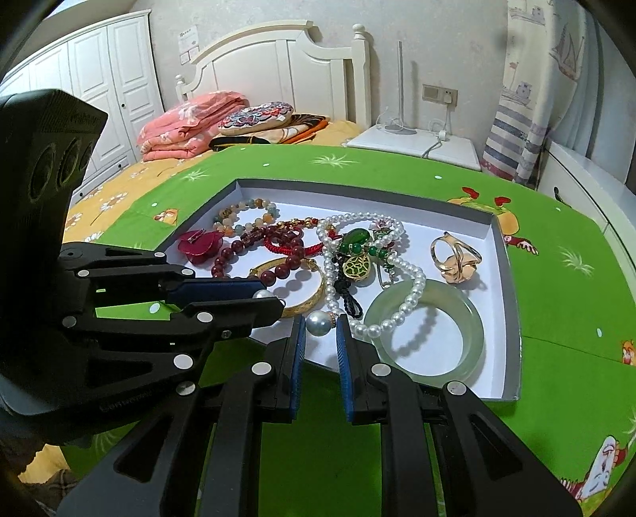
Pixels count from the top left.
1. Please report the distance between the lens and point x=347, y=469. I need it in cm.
Approximately 9.6 cm.
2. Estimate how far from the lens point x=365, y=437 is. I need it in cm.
Around 10.8 cm.
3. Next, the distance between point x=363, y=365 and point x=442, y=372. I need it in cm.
7.8 cm
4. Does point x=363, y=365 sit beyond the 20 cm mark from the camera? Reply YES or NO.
NO.
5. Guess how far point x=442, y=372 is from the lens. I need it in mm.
About 126 mm.
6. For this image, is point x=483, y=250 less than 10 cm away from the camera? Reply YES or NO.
NO.
